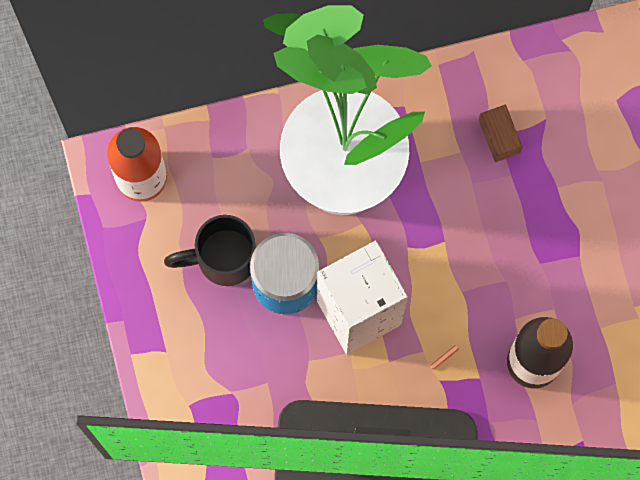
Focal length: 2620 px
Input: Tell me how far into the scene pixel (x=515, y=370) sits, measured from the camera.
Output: around 2.85 meters
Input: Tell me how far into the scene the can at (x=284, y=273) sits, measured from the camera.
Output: around 2.81 meters
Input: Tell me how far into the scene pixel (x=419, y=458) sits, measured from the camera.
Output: around 2.53 meters
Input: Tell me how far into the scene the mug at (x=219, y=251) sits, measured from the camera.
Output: around 2.92 meters
